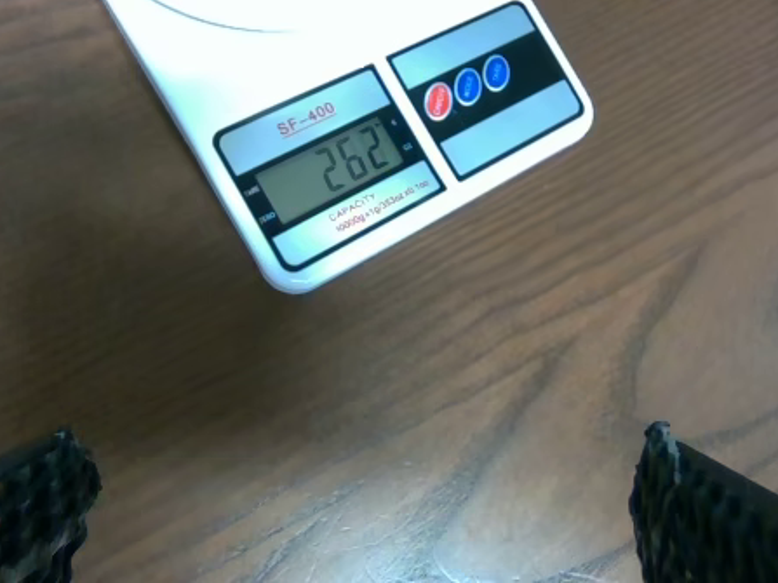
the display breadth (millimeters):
21
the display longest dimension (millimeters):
51
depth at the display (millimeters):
204
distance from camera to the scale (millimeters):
210
